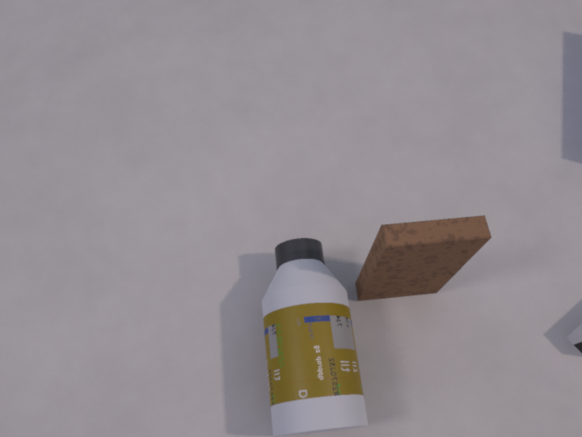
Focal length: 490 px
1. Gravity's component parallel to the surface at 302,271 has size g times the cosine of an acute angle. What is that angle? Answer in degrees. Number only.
59
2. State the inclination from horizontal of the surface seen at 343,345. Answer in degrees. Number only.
40
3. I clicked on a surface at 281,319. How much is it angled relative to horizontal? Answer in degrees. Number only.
37
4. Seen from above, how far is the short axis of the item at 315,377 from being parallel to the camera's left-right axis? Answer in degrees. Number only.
9
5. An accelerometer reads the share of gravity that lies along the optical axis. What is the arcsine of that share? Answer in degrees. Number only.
65
